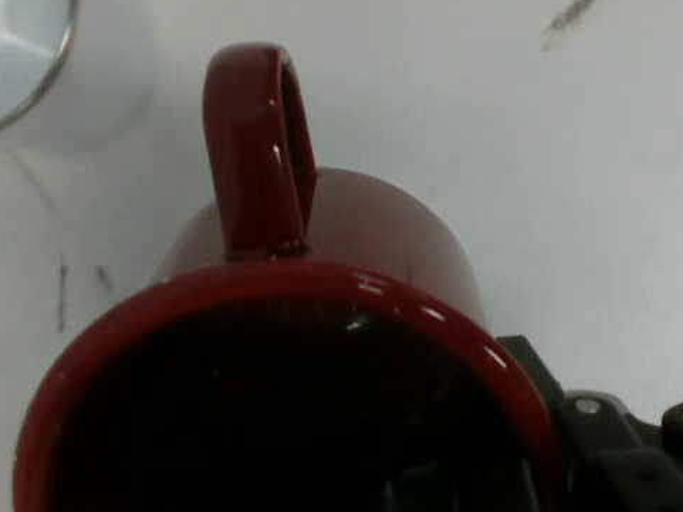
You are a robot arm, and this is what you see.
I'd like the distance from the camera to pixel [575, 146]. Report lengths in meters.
0.314 m
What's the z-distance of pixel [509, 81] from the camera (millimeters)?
316 mm
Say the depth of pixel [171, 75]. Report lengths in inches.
13.1 in
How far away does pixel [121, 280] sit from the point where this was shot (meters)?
0.338 m
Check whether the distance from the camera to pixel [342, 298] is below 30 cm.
Yes
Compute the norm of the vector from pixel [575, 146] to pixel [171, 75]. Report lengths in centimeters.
15.4 cm
